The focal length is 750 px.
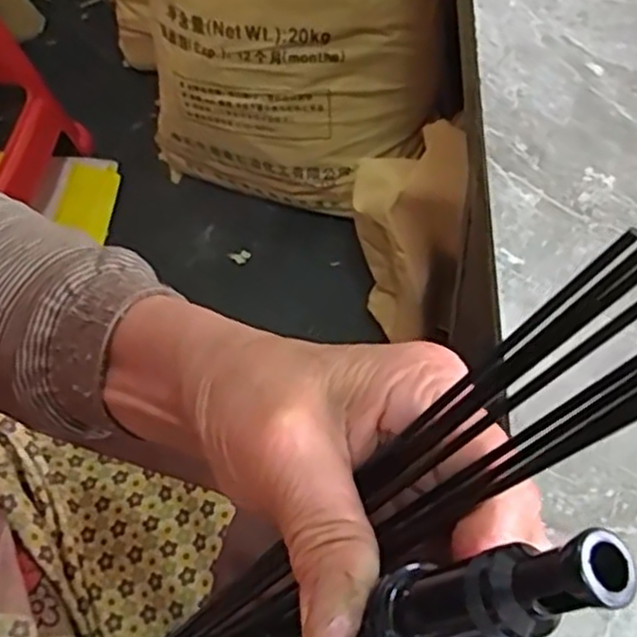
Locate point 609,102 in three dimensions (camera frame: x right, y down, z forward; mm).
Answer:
(152, -113, 383)

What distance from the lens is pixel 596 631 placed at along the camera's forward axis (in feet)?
0.839

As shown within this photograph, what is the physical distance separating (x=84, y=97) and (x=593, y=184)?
1699 millimetres

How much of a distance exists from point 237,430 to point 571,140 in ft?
0.822

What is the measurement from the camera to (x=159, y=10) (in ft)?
3.823

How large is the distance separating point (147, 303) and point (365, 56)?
3.062 feet

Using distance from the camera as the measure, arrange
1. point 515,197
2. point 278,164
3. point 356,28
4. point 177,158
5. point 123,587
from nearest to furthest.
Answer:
point 515,197 → point 123,587 → point 356,28 → point 278,164 → point 177,158

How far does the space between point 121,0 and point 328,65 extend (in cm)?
62.6

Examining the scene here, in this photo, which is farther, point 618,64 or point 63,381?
point 618,64

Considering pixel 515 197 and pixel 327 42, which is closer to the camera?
pixel 515 197

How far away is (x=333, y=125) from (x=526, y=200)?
90.1 centimetres

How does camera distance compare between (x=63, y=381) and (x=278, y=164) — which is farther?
(x=278, y=164)

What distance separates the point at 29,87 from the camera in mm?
1387

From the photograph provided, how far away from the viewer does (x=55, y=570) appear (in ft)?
1.387

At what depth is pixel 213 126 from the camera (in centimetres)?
126.1

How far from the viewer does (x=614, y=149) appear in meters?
0.366

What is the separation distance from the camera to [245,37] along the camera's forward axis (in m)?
1.115

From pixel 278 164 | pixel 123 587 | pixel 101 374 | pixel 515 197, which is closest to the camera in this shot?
pixel 101 374

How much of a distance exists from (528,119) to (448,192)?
446mm

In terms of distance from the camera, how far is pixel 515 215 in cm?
34.9

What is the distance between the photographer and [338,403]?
0.218 meters

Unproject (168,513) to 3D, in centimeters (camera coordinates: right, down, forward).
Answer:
(-8.9, 11.6, 45.1)

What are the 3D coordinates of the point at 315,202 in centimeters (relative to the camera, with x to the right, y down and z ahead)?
(-0.4, -20.3, 131.7)
